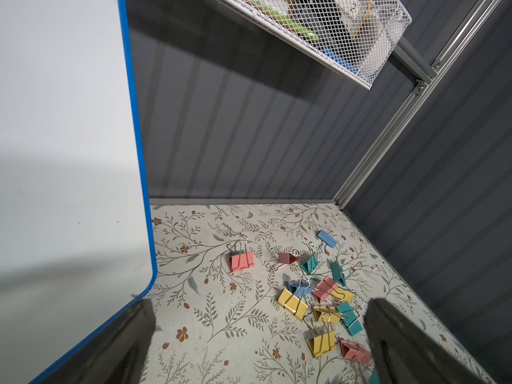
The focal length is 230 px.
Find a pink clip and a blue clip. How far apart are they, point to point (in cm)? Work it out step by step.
Pink clip: pixel (325, 288), depth ≈ 45.1 cm
Blue clip: pixel (322, 235), depth ≈ 60.3 cm
Difference in the image plane ≈ 7.7 cm
Depth difference = 60.3 - 45.1 = 15.2 cm
Distance = sqrt(difference in the image plane^2 + depth difference^2) = sqrt(7.7^2 + 15.2^2) = 17.0 cm
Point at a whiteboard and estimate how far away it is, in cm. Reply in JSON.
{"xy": [45, 257], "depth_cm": 15.8}
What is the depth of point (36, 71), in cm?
13.5
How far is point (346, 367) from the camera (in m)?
0.371
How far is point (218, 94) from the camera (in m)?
0.419
